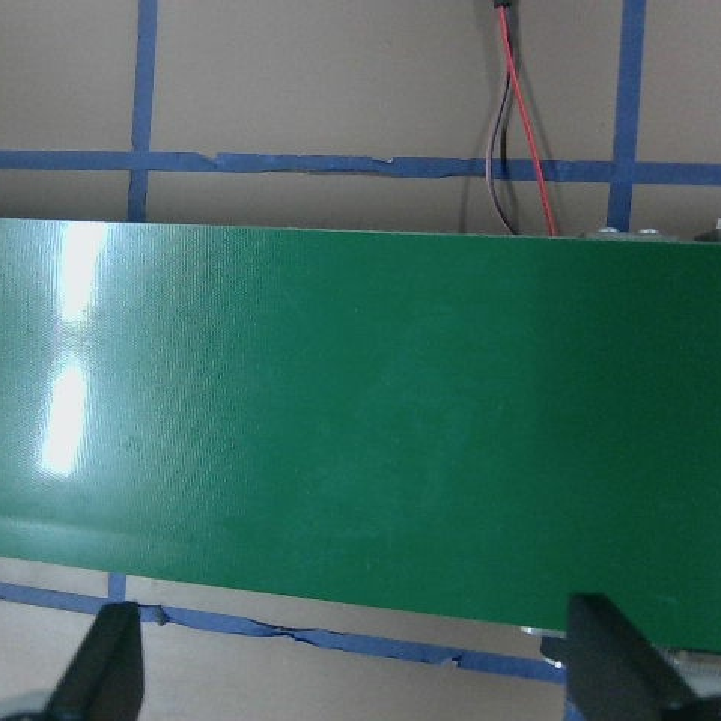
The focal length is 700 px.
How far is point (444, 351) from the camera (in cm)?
27.1
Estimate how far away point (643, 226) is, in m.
0.321
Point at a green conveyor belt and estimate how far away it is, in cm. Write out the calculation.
Pixel: (450, 425)
Edges: (289, 593), (302, 230)
Size in the image = sqrt((302 - 289)^2 + (593 - 230)^2) = 363 px
Physical size ≈ 14.7 cm
Depth = focal length * physical size / size in the image = 700 * 14.7 / 363 = 28.3 cm
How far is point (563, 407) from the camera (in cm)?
26.5
